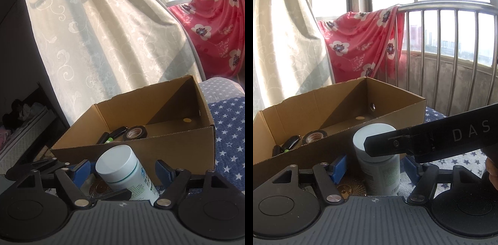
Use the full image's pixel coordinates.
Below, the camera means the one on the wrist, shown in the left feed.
The distance from pixel (2, 140) to the black tape roll near (136, 132) is 211 centimetres.
The 3D distance between the box near (180, 147) and the pale curtain near (114, 56) comes to 88 centimetres.
The estimated distance from pixel (113, 24) to pixel (54, 127) is 196 centimetres.
In this photo, of the black tape roll near (136, 132) and the box near (180, 147), the one closer to the camera is the box.
Of the pale curtain near (114, 56) and pixel (54, 127), the camera is farther from pixel (54, 127).
Of the two, pixel (96, 51) and pixel (113, 24), the farther is pixel (113, 24).
The range from the camera to pixel (188, 148) is 15 centimetres.
Measured from the camera, the farther of pixel (2, 140) and pixel (206, 63) is pixel (2, 140).
